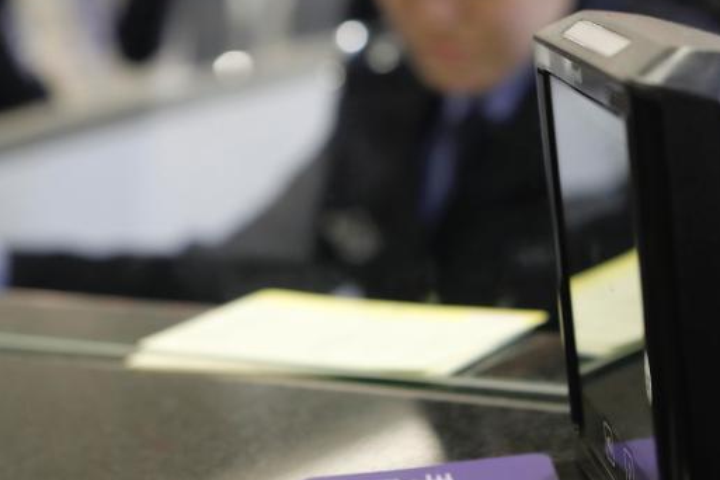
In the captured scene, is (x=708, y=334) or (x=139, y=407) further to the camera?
(x=139, y=407)

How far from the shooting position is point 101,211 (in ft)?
7.57

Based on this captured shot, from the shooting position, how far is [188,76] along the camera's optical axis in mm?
2682

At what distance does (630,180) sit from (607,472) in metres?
0.16

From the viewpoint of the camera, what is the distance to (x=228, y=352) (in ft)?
2.68

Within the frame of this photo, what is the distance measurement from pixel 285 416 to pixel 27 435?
13 cm

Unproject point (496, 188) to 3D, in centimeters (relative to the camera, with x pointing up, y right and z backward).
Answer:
(5, 12, -131)

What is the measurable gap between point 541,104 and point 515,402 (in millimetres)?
192

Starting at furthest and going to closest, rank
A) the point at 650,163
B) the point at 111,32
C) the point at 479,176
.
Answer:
the point at 111,32 → the point at 479,176 → the point at 650,163

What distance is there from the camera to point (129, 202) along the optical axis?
2.32 meters

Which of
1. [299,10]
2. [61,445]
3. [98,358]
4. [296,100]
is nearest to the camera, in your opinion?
[61,445]

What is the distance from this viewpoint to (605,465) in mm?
556

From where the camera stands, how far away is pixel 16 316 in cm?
93

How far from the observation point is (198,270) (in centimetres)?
114

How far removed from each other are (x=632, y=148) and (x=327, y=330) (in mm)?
433

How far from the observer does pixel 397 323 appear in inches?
32.9

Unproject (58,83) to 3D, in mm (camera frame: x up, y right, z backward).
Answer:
(487, -940, -4432)

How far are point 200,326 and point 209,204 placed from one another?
1.31 m

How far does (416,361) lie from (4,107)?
2212 mm

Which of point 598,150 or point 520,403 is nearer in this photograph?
point 598,150

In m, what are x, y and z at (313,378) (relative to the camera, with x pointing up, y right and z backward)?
(-0.07, -0.02, -0.77)

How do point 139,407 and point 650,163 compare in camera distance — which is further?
point 139,407

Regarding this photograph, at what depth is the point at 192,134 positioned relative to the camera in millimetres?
2264
